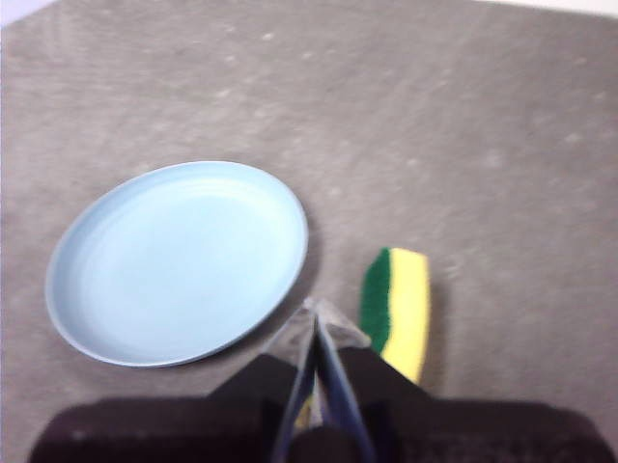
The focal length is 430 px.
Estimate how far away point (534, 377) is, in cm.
28.3
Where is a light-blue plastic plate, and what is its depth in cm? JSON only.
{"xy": [185, 256], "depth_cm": 36.0}
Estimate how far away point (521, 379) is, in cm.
28.3
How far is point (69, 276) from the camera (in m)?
0.334
